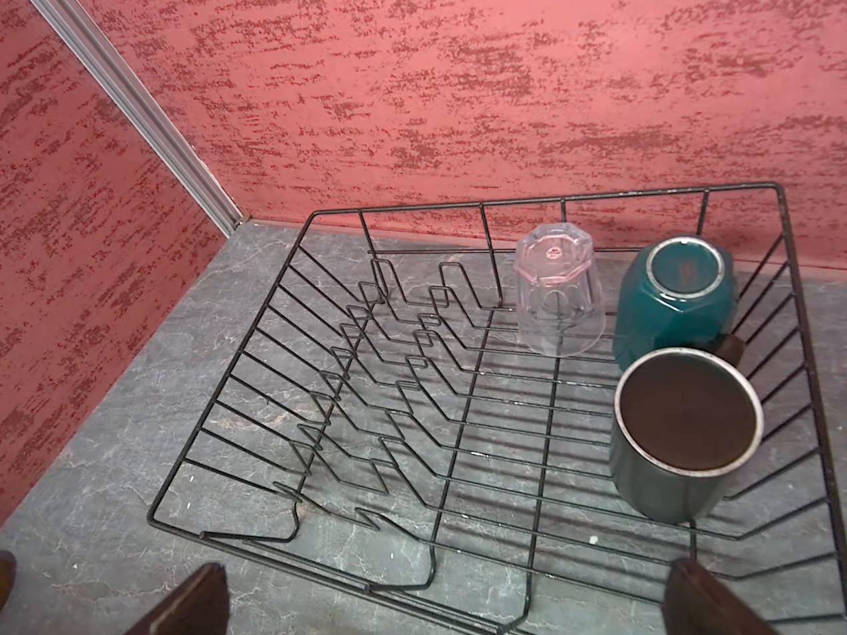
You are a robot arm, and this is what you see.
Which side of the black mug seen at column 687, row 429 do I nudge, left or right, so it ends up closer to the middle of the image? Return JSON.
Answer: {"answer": "right"}
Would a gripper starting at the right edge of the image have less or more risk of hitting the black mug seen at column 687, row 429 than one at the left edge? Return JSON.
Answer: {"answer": "more"}
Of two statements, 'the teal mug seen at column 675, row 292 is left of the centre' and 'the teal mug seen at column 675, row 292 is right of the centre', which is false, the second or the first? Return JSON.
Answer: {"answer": "the first"}
